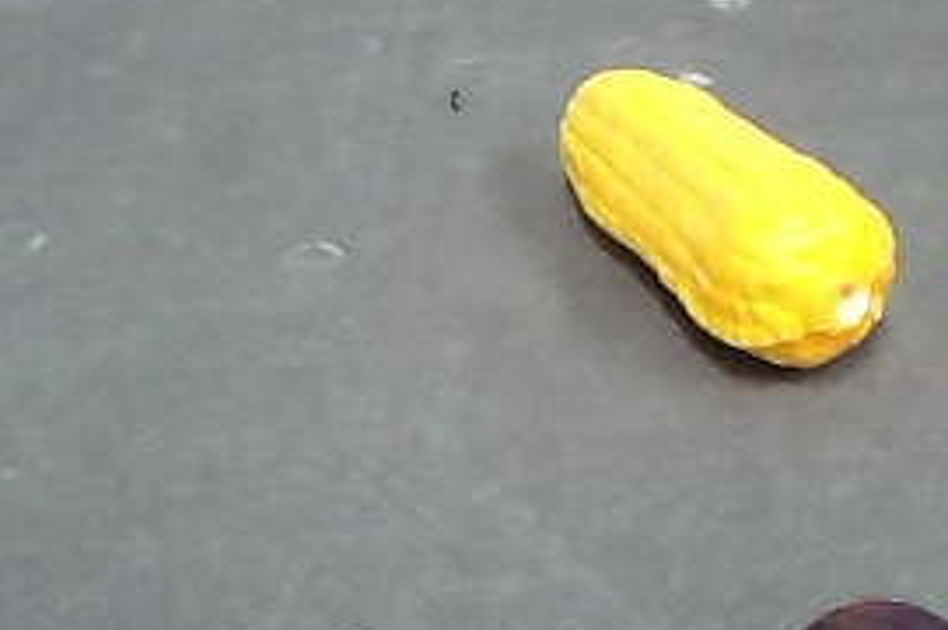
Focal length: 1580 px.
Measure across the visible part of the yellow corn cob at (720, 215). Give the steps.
Physical size ~ 4.5 cm
Edge pixels: (675, 291), (767, 138)
Apparent size = sqrt((767 - 675)**2 + (291 - 138)**2) = 179 px
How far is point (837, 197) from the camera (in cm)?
36.5
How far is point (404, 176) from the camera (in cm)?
45.9
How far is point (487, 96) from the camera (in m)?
0.505
